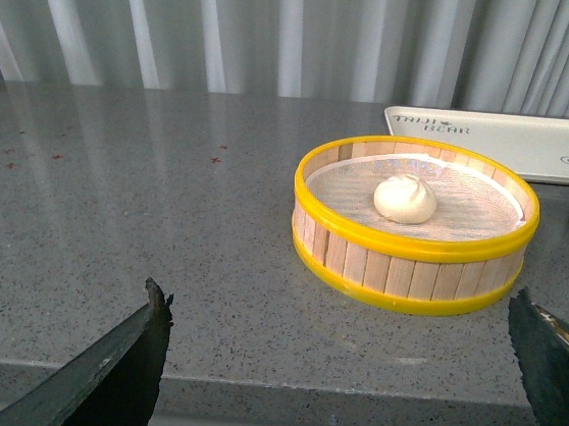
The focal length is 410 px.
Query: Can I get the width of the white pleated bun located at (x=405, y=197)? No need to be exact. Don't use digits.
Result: Six centimetres
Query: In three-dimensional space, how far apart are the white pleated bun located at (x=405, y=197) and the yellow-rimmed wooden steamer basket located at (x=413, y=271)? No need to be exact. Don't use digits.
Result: Nine centimetres
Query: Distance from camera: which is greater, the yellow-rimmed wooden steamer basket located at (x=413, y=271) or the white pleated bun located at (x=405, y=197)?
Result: The white pleated bun
